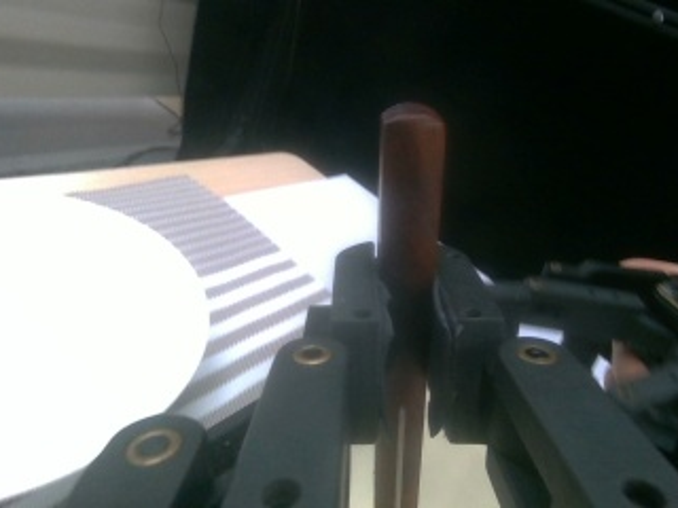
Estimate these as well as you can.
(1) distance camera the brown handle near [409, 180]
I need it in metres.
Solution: 0.083
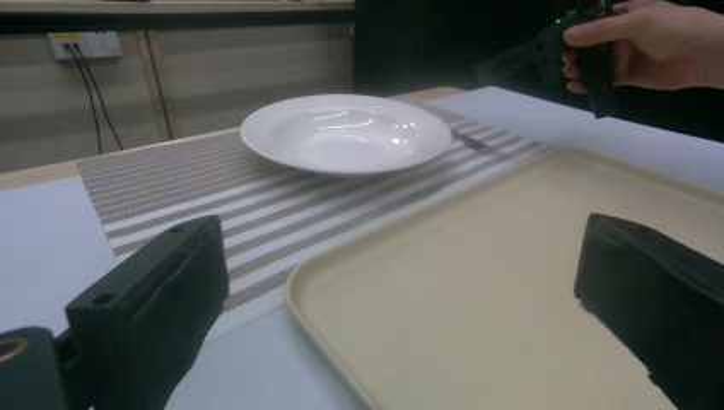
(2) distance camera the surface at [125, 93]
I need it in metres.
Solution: 1.239
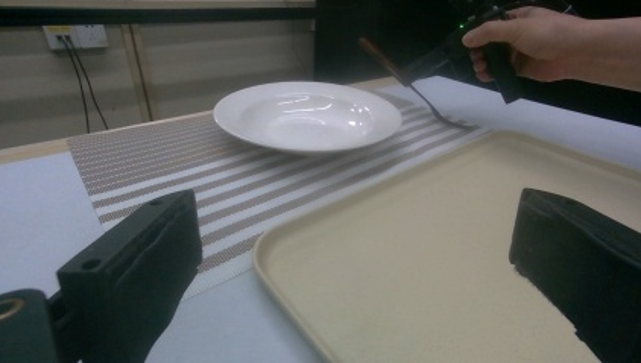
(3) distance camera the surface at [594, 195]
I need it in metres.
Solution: 0.314
